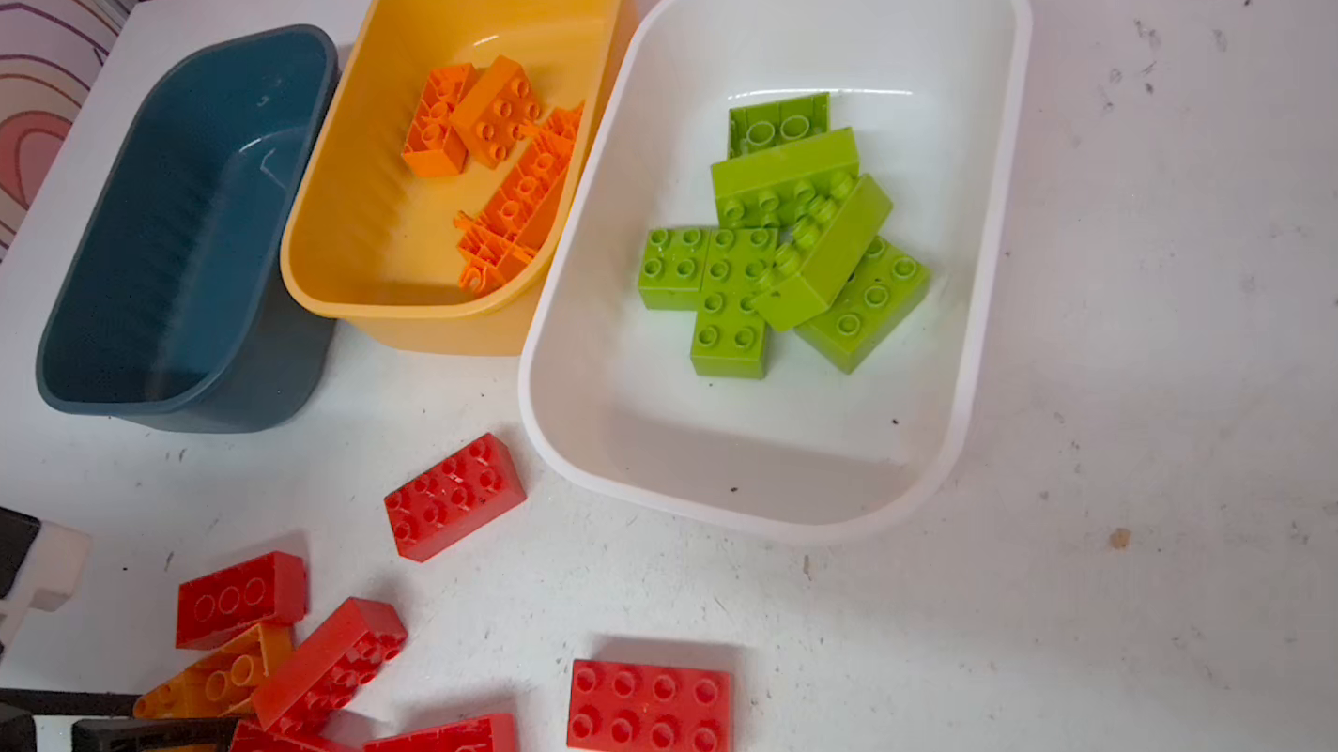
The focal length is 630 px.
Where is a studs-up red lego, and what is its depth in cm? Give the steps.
Location: (648, 725)
Opposite edges: (569, 706), (734, 720)
Size in the image = sqrt((734 - 569)^2 + (720 - 706)^2) = 166 px
Actual size: about 6.5 cm
Depth = focal length * actual size / size in the image = 630 * 6.5 / 166 = 24.7 cm
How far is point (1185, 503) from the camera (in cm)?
22.8
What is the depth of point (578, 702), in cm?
25.4
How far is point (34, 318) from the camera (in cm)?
50.4
